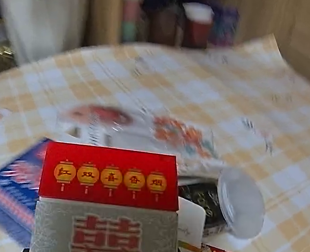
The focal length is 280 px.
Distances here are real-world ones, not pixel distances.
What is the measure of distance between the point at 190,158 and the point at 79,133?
0.105 metres

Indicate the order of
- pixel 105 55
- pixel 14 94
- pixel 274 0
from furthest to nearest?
pixel 274 0 > pixel 105 55 > pixel 14 94

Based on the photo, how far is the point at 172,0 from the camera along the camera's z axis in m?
0.814

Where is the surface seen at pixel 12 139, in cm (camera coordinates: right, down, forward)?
(-15.7, 1.1, 28.6)

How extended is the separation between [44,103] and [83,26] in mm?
218

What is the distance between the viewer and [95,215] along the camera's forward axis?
3.91 inches

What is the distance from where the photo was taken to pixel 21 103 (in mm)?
347

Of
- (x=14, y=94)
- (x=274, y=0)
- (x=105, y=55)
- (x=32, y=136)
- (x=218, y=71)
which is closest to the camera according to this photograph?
(x=32, y=136)

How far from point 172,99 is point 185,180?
0.198 meters

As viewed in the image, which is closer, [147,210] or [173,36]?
[147,210]

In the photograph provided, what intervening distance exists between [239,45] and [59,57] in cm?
51.3

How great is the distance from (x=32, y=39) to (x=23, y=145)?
242 mm

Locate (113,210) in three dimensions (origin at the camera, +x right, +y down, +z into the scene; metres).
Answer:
(-0.015, 0.032, 0.102)

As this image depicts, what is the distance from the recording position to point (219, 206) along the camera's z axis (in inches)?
8.88

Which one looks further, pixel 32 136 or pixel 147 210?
pixel 32 136

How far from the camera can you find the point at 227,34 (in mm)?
744

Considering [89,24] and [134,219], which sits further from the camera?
[89,24]

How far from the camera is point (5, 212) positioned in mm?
170

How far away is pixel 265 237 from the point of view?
0.778 ft

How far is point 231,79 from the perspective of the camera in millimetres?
515

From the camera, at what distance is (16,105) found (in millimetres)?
341

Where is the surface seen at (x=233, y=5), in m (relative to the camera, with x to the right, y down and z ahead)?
(0.235, -0.346, 0.739)

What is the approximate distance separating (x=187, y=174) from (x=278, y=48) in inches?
25.44
